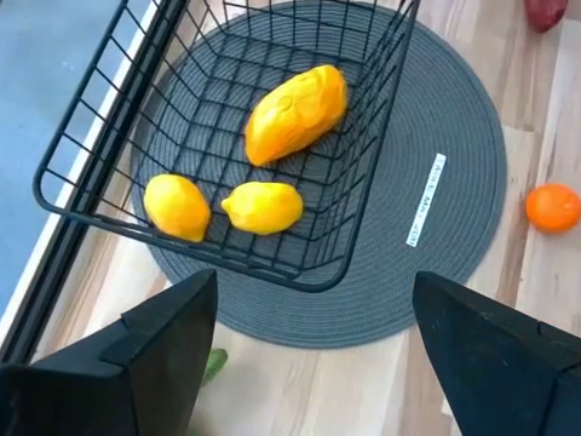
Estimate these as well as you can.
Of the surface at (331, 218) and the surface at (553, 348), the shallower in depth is the surface at (553, 348).
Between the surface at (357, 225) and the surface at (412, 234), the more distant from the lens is the surface at (412, 234).
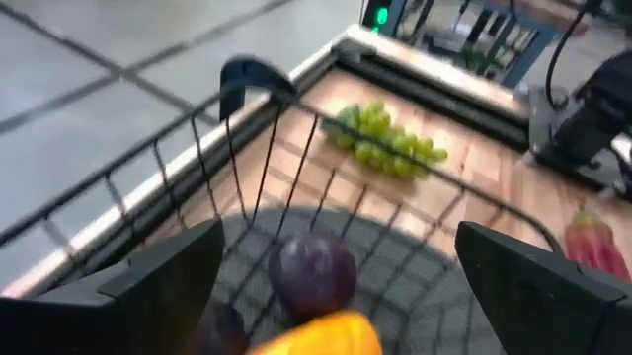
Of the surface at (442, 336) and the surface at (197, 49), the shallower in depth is the surface at (442, 336).
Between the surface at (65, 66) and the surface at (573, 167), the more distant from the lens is the surface at (65, 66).
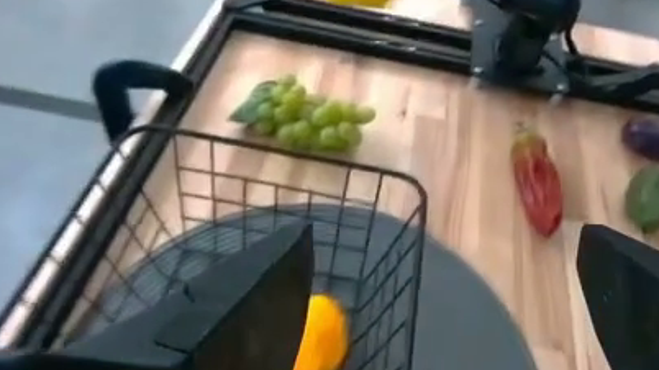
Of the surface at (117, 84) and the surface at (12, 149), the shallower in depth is the surface at (117, 84).
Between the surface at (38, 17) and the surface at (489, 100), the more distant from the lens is the surface at (38, 17).
